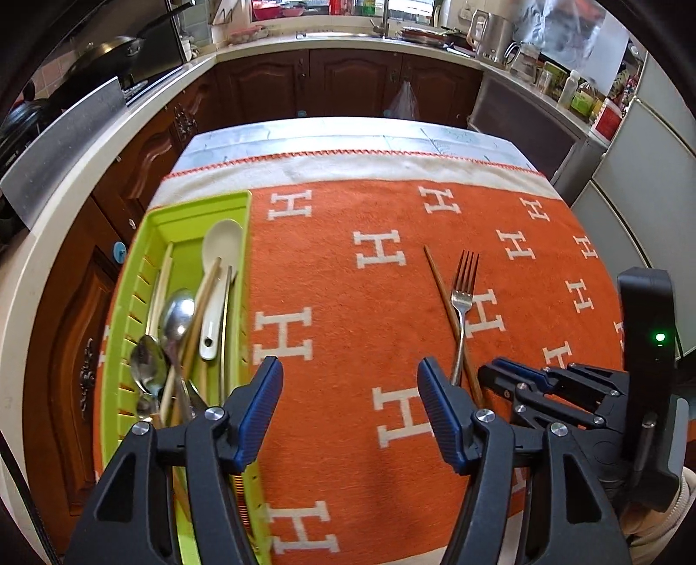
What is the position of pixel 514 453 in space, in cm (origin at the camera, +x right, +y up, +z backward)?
(4.7, -4.5, -5.5)

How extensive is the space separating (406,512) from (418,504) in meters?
0.011

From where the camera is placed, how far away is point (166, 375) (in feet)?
0.527

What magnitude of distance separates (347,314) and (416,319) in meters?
0.057

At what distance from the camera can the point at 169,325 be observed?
0.176 metres

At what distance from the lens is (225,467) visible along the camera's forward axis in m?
0.061

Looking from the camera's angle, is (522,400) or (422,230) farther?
(422,230)

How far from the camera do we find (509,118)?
2.325 ft

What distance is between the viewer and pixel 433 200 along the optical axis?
294 mm

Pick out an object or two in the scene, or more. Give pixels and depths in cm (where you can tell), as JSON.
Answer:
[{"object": "pan", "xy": [105, 51]}, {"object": "white ceramic spoon", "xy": [222, 240], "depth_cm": 21.8}, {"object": "kettle", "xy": [492, 34]}, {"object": "pale countertop", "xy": [131, 125]}, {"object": "lime green utensil tray", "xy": [191, 217], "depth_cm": 22.6}]

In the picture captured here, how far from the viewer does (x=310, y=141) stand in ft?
1.166

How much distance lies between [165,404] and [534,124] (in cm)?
111.6

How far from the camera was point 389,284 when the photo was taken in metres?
0.233

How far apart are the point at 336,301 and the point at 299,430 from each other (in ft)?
0.349

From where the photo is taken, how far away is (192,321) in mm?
183

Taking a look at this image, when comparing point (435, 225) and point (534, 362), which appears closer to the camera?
point (534, 362)

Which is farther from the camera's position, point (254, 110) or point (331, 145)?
point (254, 110)

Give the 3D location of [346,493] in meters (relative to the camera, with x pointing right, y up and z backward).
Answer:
(0.000, -0.136, -0.148)
